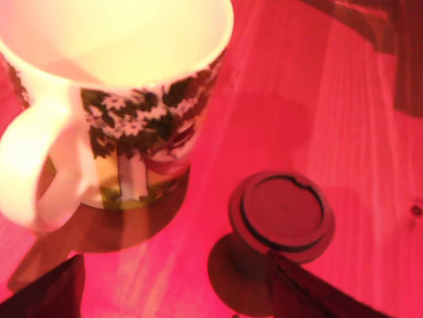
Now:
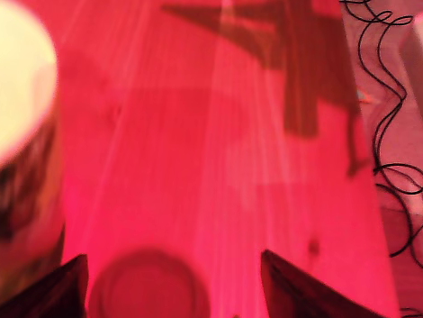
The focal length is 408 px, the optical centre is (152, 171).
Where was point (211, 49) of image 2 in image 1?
[324, 28]
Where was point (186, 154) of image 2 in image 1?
[298, 117]
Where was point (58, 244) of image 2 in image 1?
[186, 173]
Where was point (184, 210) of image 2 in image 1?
[295, 163]
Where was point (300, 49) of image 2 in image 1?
[412, 37]
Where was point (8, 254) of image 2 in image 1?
[164, 163]
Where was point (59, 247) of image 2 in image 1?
[186, 176]
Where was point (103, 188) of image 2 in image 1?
[222, 136]
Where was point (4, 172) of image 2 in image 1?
[194, 82]
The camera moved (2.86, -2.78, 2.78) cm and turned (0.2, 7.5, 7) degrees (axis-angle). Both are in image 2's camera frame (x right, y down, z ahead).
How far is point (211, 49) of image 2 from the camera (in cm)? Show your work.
Same point in image 1: (324, 28)
Lens distortion: small
Corrected for the turn = (324, 28) rotated by (-0.2, -7.5, -7) degrees = (247, 20)
Disparity in x = 247 - 211 = 36 px
Pixels from centre = 247 - 152 = 95 px
Depth = (focal length * move right - pixels from centre * move ahead) / disparity = (408 * 2.86 - 95 * 2.78) / 36 = (1166.88 - 264.1) / 36 = 902.78 / 36 = 25.1 cm
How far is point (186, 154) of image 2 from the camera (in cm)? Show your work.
Same point in image 1: (298, 117)
Lens distortion: small
Corrected for the turn = (298, 117) rotated by (-0.2, -7.5, -7) degrees = (233, 107)
Disparity in x = 233 - 186 = 47 px
Pixels from centre = 233 - 152 = 81 px
Depth = (focal length * move right - pixels from centre * move ahead) / disparity = (408 * 2.86 - 81 * 2.78) / 47 = (1166.88 - 225.18) / 47 = 941.7 / 47 = 20.0 cm
